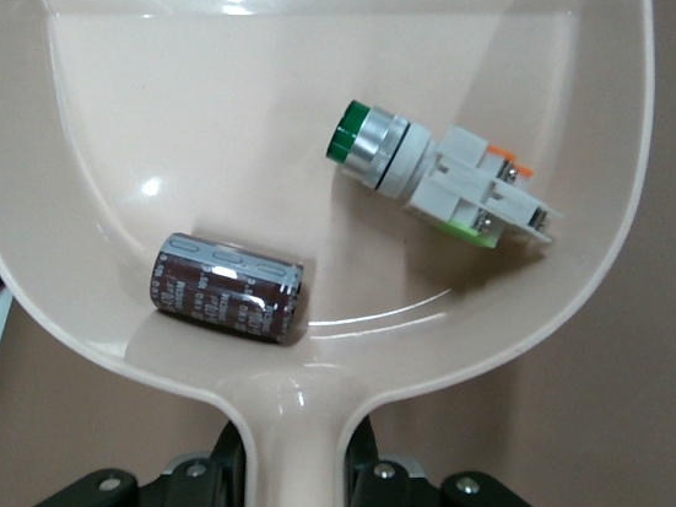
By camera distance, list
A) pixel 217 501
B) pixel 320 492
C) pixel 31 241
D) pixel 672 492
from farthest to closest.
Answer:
pixel 672 492
pixel 31 241
pixel 320 492
pixel 217 501

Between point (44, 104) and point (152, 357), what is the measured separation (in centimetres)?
12.1

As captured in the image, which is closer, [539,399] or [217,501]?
[217,501]

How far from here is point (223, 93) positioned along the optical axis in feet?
0.665

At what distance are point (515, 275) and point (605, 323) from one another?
21.2cm

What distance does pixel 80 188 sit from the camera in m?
0.196

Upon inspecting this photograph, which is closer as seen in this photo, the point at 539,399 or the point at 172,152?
the point at 172,152

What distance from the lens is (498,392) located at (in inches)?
13.58

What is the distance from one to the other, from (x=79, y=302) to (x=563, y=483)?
33.0cm

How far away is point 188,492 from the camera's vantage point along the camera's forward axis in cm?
10.3

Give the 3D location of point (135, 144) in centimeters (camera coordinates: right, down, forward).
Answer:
(-8.6, -4.6, 20.2)

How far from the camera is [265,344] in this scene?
187 millimetres

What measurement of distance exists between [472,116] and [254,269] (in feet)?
0.361

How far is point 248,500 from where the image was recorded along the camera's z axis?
0.125 m

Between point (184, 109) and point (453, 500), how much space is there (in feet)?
0.582

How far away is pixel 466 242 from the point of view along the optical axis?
0.193 m

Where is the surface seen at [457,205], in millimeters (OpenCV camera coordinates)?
(45, -18, 180)

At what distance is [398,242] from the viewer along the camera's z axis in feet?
0.655

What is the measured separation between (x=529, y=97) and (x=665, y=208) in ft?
0.773

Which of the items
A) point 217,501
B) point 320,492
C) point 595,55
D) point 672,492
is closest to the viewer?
point 217,501

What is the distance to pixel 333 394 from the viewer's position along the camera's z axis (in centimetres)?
14.5

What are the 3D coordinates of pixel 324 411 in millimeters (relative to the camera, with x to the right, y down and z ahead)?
(-4, 47, 141)

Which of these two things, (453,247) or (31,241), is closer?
(31,241)
